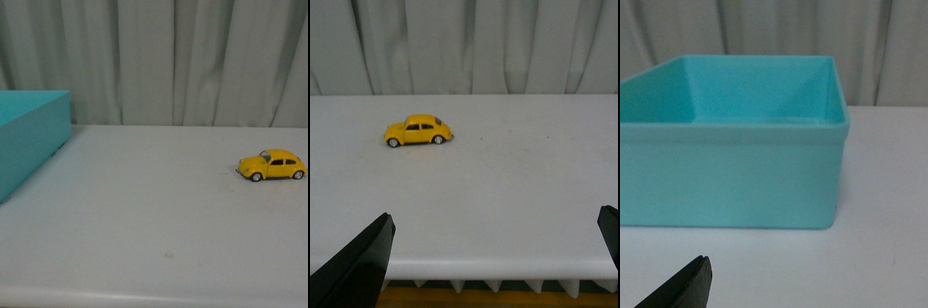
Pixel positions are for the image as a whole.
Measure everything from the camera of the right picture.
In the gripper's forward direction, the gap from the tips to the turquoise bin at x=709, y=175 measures 175 millimeters.
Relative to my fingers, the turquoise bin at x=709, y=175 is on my left.
